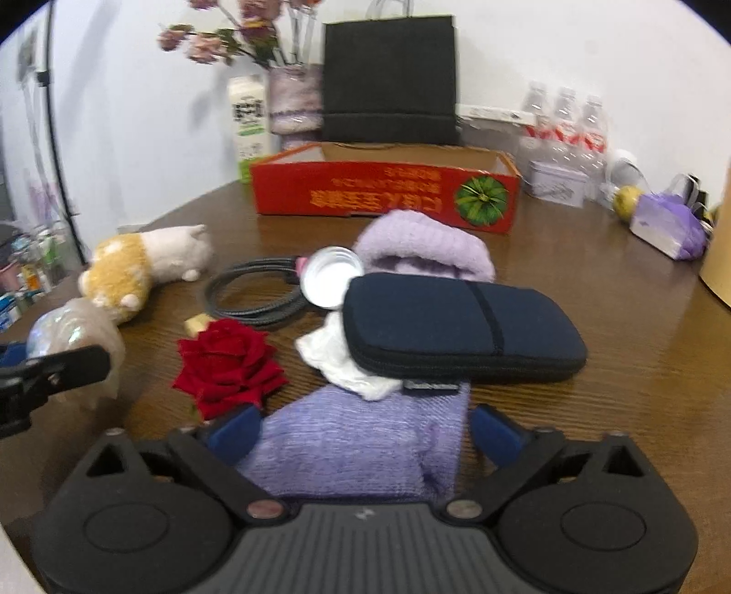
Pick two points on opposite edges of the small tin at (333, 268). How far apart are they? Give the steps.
Real size: about 4.4 cm
Endpoints: (310, 302), (347, 249)
Size in the image = sqrt((347 - 310)^2 + (302 - 249)^2) = 65 px
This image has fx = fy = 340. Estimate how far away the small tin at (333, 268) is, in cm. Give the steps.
Depth = focal length * real size / size in the image = 340 * 4.4 / 65 = 23.0 cm
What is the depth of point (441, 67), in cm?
44.1
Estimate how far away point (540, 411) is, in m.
0.161
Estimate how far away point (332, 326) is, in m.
0.198
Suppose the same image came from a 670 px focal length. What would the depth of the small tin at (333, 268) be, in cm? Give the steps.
Depth = focal length * real size / size in the image = 670 * 4.4 / 65 = 45.4 cm
